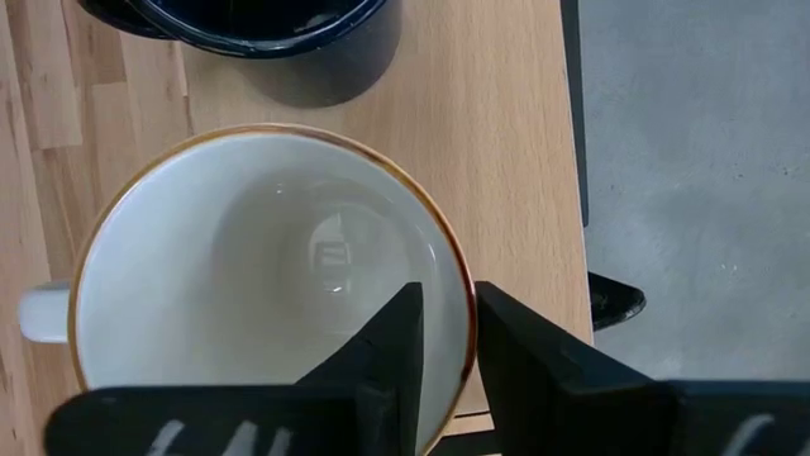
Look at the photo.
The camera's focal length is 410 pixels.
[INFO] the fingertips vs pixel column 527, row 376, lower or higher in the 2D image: higher
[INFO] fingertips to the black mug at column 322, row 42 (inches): 3.4
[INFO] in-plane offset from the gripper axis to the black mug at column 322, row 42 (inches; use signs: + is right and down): [-1.5, -2.6]
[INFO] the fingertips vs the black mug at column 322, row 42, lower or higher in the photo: lower
